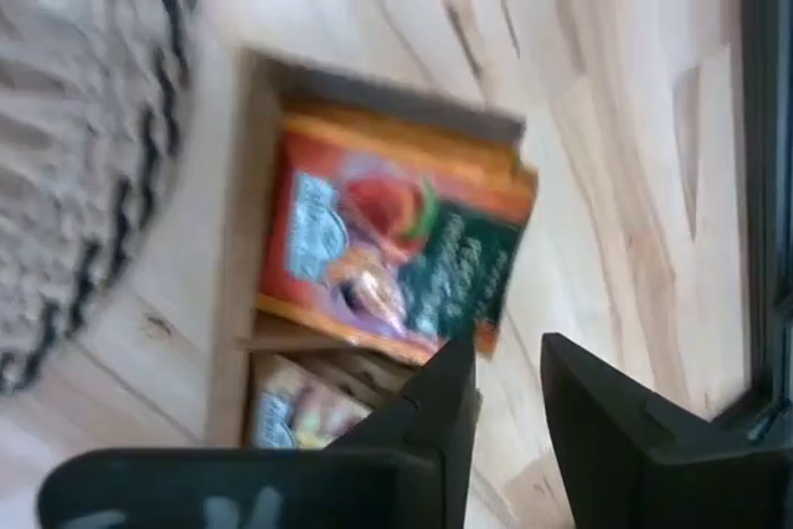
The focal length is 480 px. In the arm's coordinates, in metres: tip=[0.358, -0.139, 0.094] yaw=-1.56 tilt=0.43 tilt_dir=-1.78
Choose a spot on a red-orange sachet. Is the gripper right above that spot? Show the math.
Red-orange sachet: pixel (384, 246)
Spot straight below the gripper: (450, 282)
Error right in the picture ≈ -0.016 m
Error up in the picture ≈ 0.010 m
Picture right, in the arm's axes = (cos(yaw), sin(yaw)) = (cos(-1.56), sin(-1.56)) = (0.011, -1.000)
Picture up, in the arm's axes = (-sin(yaw), cos(yaw)) = (1.000, 0.011)
Move = error right × picture right + error up × picture up = -0.016 × (0.011, -1.000) + 0.010 × (1.000, 0.011) = (0.010, 0.016) m
Target = tip + move = (0.358, -0.139) + (0.010, 0.016) = (0.368, -0.123) m
Length of the move = √(0.010² + 0.016²) = 0.019 m
Lined up (within 0.02 m)? 0.019 < 0.02, so yes
